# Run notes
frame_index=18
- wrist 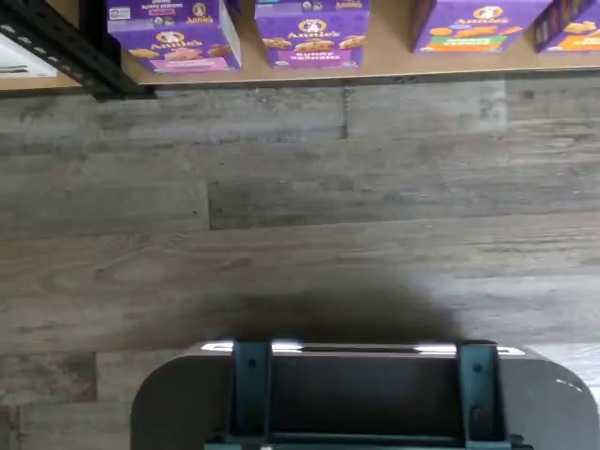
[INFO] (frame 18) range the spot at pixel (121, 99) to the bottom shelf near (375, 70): 43.3 centimeters
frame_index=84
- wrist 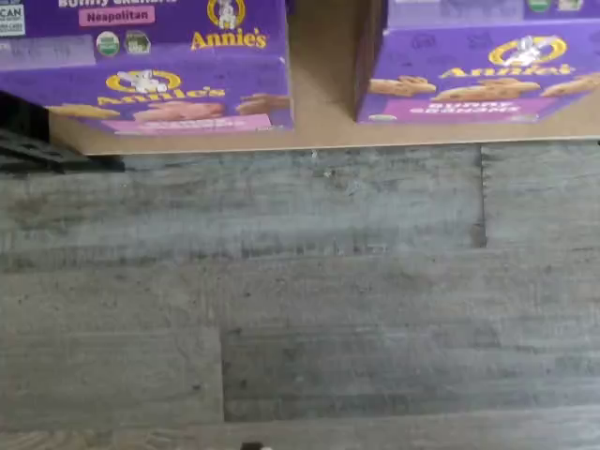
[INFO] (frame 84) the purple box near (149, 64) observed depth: 24.6 centimeters
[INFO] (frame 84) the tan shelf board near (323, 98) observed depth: 43.9 centimeters
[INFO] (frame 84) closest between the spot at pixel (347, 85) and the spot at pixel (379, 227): the spot at pixel (347, 85)
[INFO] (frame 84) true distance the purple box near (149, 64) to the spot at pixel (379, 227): 30.0 centimeters
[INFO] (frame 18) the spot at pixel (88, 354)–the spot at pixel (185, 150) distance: 37.8 centimeters
